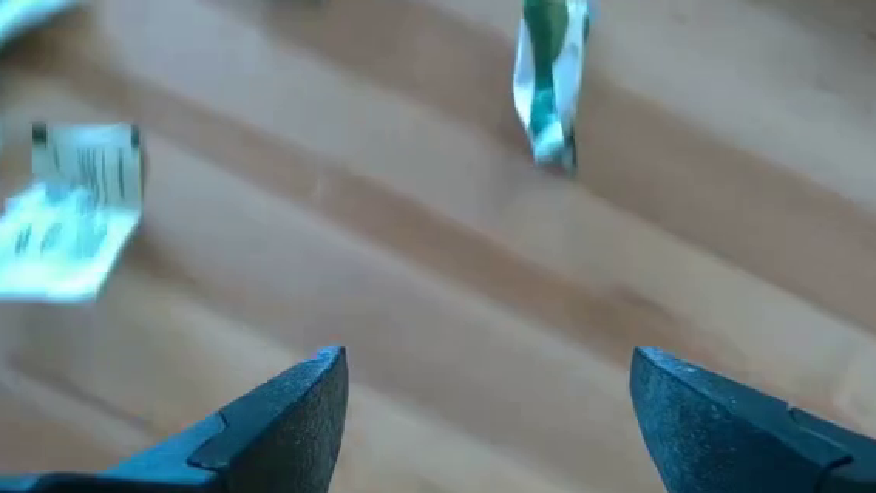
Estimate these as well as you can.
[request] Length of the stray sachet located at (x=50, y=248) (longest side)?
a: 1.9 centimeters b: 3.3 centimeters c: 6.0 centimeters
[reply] c
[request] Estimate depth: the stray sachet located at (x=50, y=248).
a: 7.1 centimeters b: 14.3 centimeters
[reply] b
